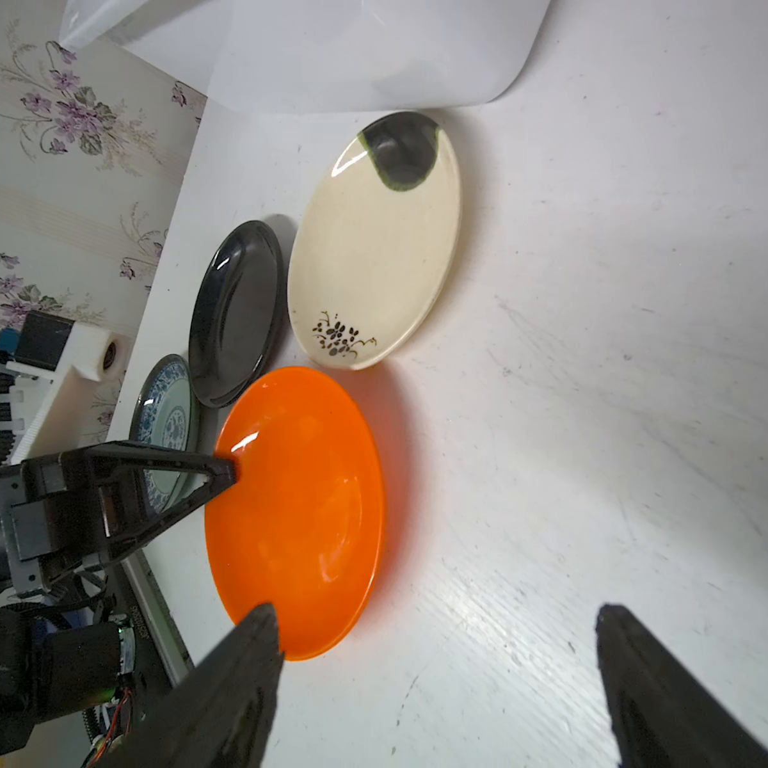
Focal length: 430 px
Question: If a printed copy of the photo were rotated by 180 degrees once, where would the blue-patterned plate located at (167, 411) be, right or left?
Answer: Right

Question: If the black plate located at (237, 312) is the target, which direction of camera turn would worsen the aim, right or left?
Answer: Right

